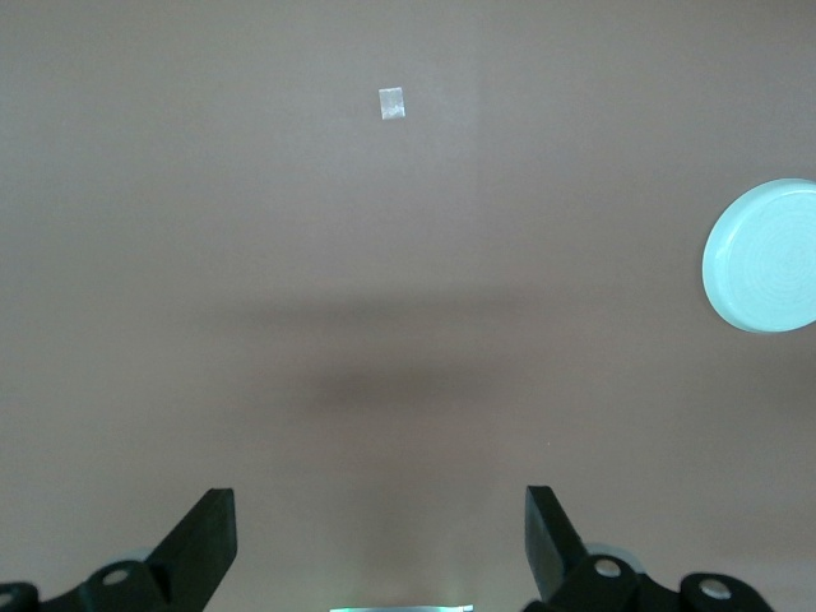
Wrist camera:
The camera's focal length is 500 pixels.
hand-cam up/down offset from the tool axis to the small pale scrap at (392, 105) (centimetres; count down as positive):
-24.6
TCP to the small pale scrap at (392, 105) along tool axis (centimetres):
37.4
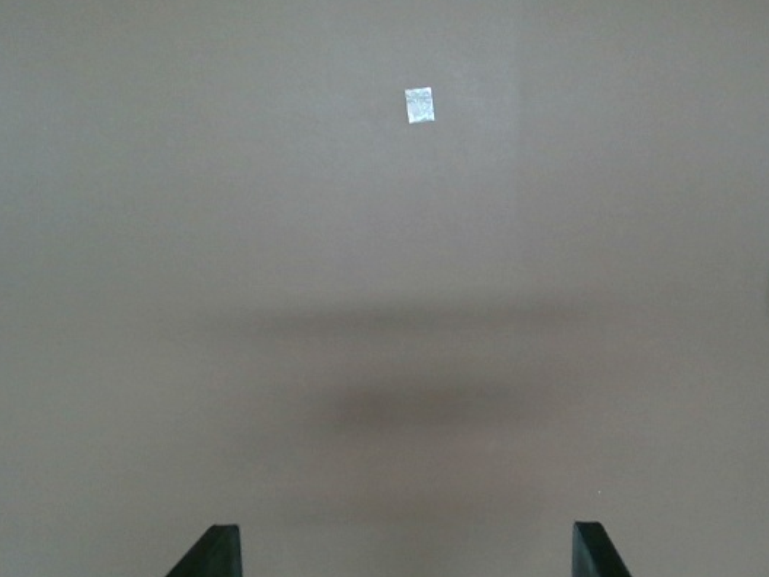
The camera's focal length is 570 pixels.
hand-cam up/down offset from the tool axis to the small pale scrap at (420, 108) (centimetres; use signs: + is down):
-22.7
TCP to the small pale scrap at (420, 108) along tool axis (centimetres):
37.5
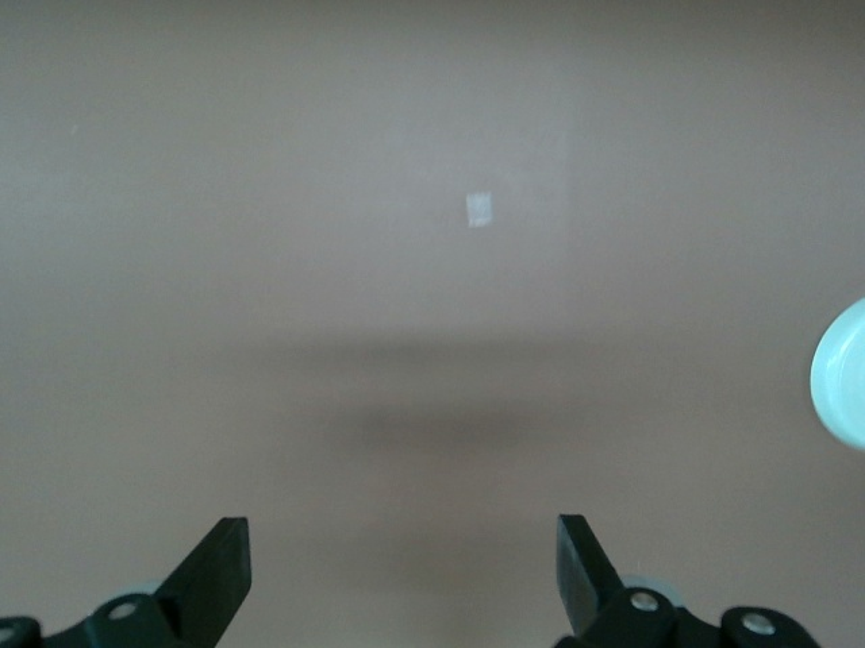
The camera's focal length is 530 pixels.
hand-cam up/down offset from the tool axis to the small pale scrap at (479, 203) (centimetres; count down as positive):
-15.9
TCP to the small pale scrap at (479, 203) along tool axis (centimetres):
38.7
